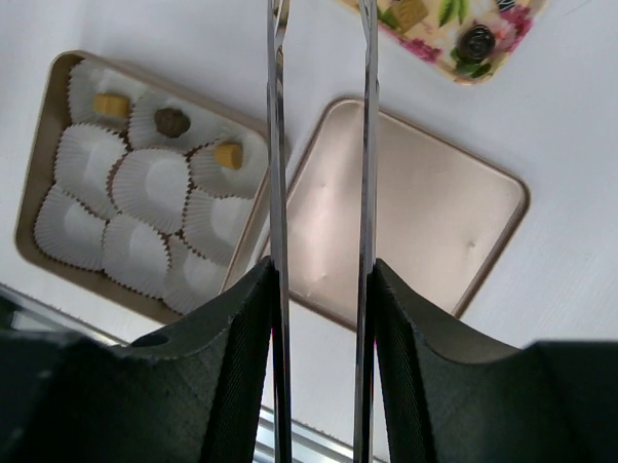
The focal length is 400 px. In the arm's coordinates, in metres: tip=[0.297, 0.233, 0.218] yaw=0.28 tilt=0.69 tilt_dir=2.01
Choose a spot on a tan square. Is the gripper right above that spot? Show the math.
Tan square: pixel (409, 10)
Going straight down, the gripper lands at: (357, 193)
Error right in the picture ~ 0.037 m
Error up in the picture ~ 0.139 m
Picture right, in the arm's axes = (cos(yaw), sin(yaw)) = (cos(0.28), sin(0.28)) = (0.961, 0.276)
Picture up, in the arm's axes = (-sin(yaw), cos(yaw)) = (-0.276, 0.961)
Move = error right * picture right + error up * picture up = 0.037 * (0.961, 0.276) + 0.139 * (-0.276, 0.961) = (-0.003, 0.144) m
New position = tip + move = (0.297, 0.233) + (-0.003, 0.144) = (0.294, 0.377) m
Distance to move = sqrt((-0.003)**2 + 0.144**2) = 0.144 m
Lined up (within 0.02 m)? 0.144 >= 0.02, so no
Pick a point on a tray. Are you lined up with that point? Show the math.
Tray: pixel (450, 210)
Going straight down, the gripper lands at: (357, 193)
Error right in the picture ~ 0.079 m
Error up in the picture ~ -0.013 m
Picture right, in the arm's axes = (cos(yaw), sin(yaw)) = (cos(0.28), sin(0.28)) = (0.961, 0.276)
Picture up, in the arm's axes = (-sin(yaw), cos(yaw)) = (-0.276, 0.961)
Move = error right * picture right + error up * picture up = 0.079 * (0.961, 0.276) + (-0.013) * (-0.276, 0.961) = (0.080, 0.009) m
New position = tip + move = (0.297, 0.233) + (0.080, 0.009) = (0.377, 0.242) m
Distance to move = sqrt(0.080**2 + 0.009**2) = 0.081 m
Lined up (within 0.02 m)? 0.081 >= 0.02, so no
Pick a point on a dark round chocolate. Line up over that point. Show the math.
Dark round chocolate: pixel (171, 123)
Going straight down, the gripper lands at: (357, 193)
Error right in the picture ~ -0.154 m
Error up in the picture ~ 0.057 m
Picture right, in the arm's axes = (cos(yaw), sin(yaw)) = (cos(0.28), sin(0.28)) = (0.961, 0.276)
Picture up, in the arm's axes = (-sin(yaw), cos(yaw)) = (-0.276, 0.961)
Move = error right * picture right + error up * picture up = -0.154 * (0.961, 0.276) + 0.057 * (-0.276, 0.961) = (-0.164, 0.012) m
New position = tip + move = (0.297, 0.233) + (-0.164, 0.012) = (0.133, 0.245) m
Distance to move = sqrt((-0.164)**2 + 0.012**2) = 0.164 m
Already lined up (within 0.02 m)? 0.164 >= 0.02, so no
